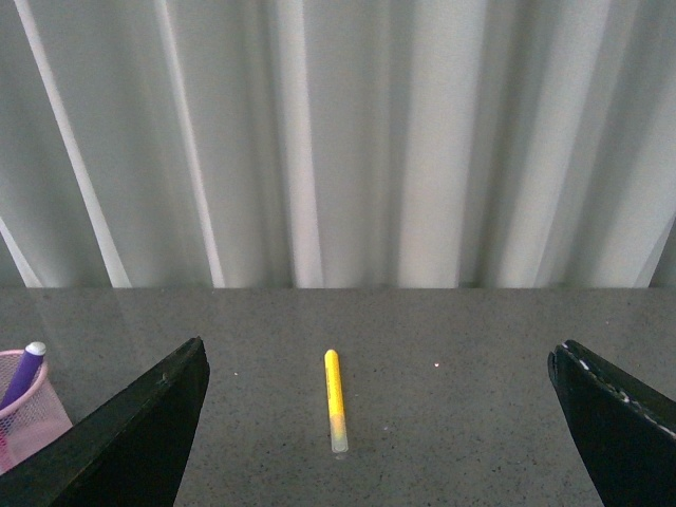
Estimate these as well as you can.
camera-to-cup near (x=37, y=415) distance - 36 centimeters
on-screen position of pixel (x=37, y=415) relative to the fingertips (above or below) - below
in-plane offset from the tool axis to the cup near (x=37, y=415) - 27 centimeters to the left, 23 centimeters down
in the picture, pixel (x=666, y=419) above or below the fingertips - below
